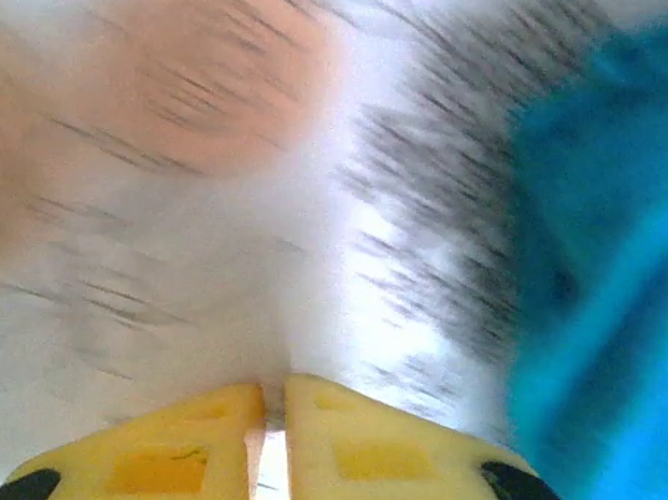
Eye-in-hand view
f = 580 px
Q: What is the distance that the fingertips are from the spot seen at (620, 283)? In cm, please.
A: About 5.5 centimeters
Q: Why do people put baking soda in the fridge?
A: To absorb odors
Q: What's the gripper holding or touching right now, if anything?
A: It doesn't appear to be holding anything.
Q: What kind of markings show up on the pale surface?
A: It has lots of short, dark, slanted streaks, which are densest on the right.
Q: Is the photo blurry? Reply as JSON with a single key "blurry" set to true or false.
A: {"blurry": true}
